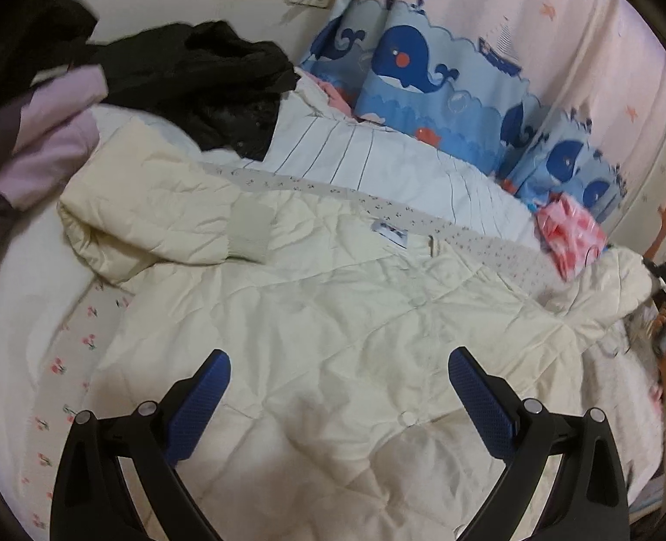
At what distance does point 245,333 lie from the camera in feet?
0.709

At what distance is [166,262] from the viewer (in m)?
0.221

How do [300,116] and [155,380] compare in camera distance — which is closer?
[155,380]

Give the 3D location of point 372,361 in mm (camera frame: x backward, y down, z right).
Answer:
(-233, 83, 36)

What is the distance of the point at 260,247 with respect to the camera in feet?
0.907

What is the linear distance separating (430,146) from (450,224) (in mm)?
414

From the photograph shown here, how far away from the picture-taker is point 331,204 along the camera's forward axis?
39.9 cm

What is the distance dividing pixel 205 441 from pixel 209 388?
3.99 inches

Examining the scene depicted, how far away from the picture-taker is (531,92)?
66.8 centimetres

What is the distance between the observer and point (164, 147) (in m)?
0.244

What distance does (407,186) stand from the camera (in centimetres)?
60.0

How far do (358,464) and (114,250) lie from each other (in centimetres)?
27.4

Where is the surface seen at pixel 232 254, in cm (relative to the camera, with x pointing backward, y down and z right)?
(-25.9, -1.7, -10.3)

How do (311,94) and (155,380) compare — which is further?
(311,94)

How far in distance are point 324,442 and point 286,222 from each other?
0.852 ft

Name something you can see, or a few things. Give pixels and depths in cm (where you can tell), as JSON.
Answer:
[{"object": "cream quilted jacket", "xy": [337, 334], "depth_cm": 24.3}, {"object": "bed", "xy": [47, 334]}]

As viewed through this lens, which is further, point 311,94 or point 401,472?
point 311,94

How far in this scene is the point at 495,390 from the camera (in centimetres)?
7.3
